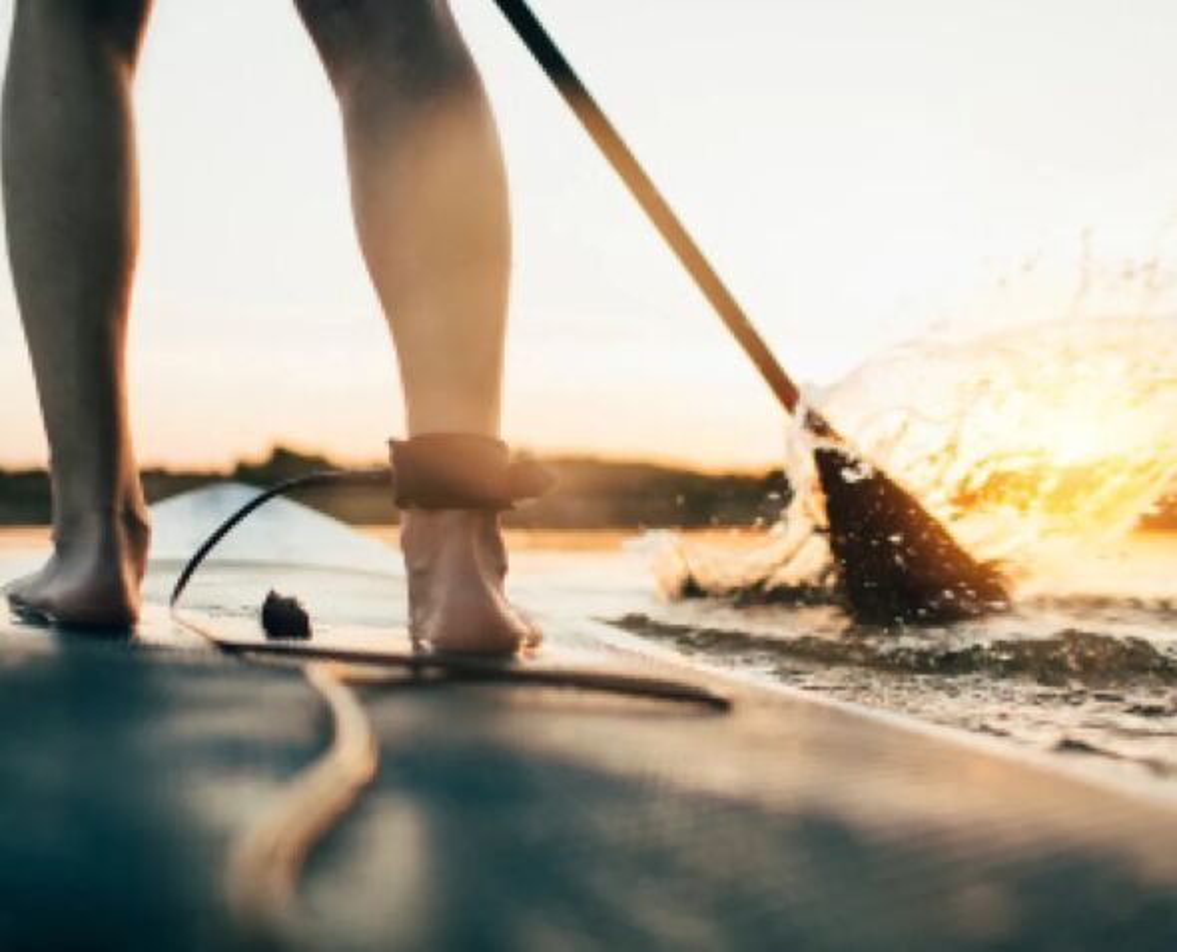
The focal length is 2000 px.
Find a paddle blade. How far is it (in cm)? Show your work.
Pixel: (898, 549)
Endpoints: (814, 456), (968, 617)
Size in pixels = √((968 - 814)² + (617 - 456)²) = 223 px
Real size ≈ 23.0 cm
Distance from the camera = focal length · real size / size in pixels = 2000 · 23.0 / 223 = 206.3 cm
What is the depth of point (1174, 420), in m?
2.23
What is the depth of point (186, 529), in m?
2.06
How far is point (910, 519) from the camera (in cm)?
207.2
